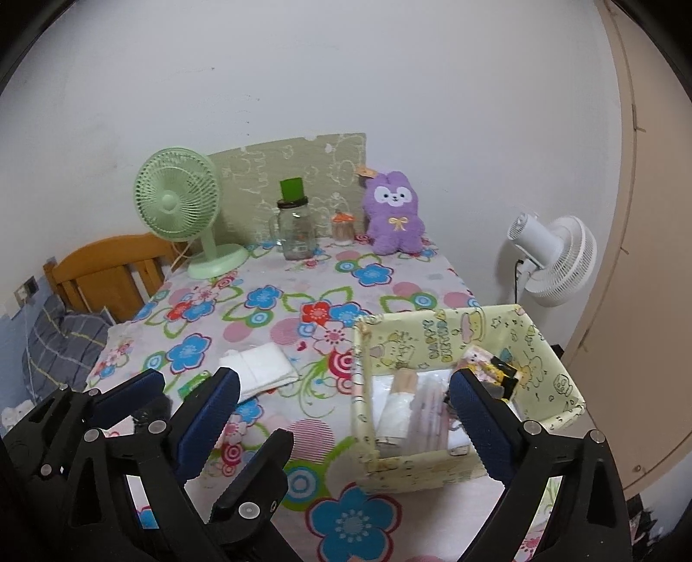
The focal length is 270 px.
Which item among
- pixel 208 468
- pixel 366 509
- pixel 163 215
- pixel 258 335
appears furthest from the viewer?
pixel 163 215

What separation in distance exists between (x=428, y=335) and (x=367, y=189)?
1.523 feet

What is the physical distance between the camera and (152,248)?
677mm

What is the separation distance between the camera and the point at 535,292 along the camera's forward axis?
609 mm

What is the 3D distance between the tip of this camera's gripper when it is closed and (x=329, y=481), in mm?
164

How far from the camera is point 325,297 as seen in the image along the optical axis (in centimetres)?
47.8

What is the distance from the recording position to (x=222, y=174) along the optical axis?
62.1cm

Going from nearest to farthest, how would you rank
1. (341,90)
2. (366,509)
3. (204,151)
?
(366,509)
(341,90)
(204,151)

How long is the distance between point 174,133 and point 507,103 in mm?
952

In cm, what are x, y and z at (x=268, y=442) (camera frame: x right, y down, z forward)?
(-3.0, 5.8, 9.2)

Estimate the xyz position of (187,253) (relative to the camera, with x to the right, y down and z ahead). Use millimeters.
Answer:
(-486, -134, 720)

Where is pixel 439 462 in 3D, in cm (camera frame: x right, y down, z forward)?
(6.1, 10.7, 13.9)

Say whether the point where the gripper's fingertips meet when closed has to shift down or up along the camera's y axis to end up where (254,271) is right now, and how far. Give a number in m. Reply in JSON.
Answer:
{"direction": "up", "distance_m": 0.095}

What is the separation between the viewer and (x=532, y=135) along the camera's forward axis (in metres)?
0.548

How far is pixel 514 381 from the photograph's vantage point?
22.3 centimetres

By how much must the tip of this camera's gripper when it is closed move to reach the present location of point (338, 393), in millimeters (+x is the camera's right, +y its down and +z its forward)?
(-7, 79, 174)

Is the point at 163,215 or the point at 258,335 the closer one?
the point at 258,335

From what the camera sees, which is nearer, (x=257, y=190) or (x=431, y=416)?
(x=431, y=416)

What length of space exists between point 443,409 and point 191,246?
0.800 m

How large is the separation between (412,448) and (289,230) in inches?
19.63

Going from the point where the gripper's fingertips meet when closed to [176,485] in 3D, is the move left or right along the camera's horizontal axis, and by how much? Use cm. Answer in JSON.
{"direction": "left", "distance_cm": 4.2}

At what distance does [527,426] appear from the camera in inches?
2.49

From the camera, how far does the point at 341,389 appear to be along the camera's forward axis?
308 mm

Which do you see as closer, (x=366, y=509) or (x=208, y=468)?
(x=366, y=509)

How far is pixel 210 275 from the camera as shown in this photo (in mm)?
583

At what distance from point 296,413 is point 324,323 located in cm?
16.6

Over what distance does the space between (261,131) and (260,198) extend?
0.186 m
